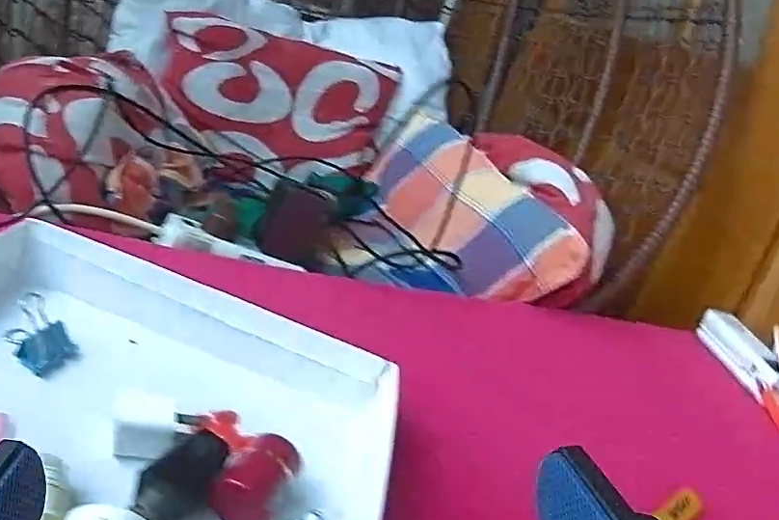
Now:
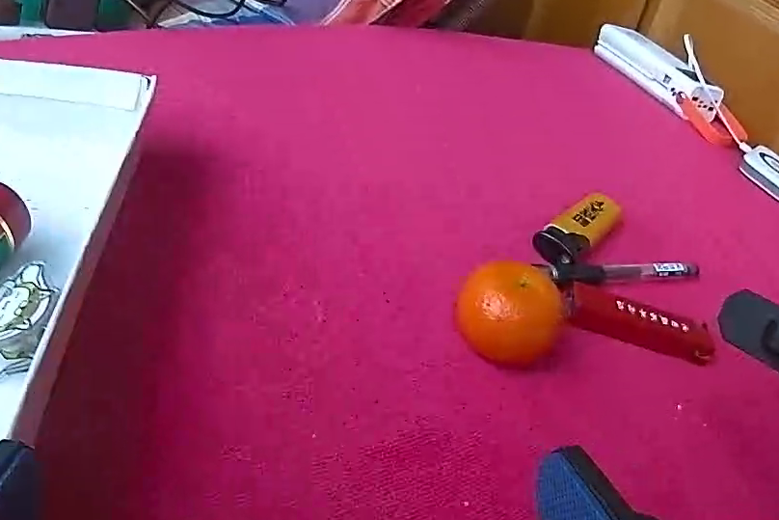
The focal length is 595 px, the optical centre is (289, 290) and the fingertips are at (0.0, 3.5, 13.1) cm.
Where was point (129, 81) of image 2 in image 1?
[374, 362]
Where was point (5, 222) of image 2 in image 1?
[290, 472]
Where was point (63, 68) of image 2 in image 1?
[315, 334]
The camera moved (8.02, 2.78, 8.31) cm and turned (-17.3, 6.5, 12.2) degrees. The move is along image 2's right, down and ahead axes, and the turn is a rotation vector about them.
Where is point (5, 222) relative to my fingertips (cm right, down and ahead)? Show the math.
In image 1: (290, 472)
Lens distortion: too large to triangulate
Depth ≈ 18.9 cm
Right of the camera ≈ -9.9 cm
Down from the camera ≈ -2.4 cm
From the fingertips = (right, down, depth) − fingertips = (-9.9, -2.4, 18.9) − (0.0, 3.5, 13.1) = (-9.9, -5.9, 5.8) cm
Between the fingers? no
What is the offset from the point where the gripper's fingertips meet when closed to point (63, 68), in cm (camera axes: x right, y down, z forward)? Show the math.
In image 1: (315, 334)
Lens distortion: too large to triangulate
Depth ≈ 25.2 cm
Right of the camera ≈ -10.6 cm
Down from the camera ≈ -10.4 cm
From the fingertips = (right, down, depth) − fingertips = (-10.6, -10.4, 25.2) − (0.0, 3.5, 13.1) = (-10.6, -13.9, 12.1) cm
Between the fingers? no
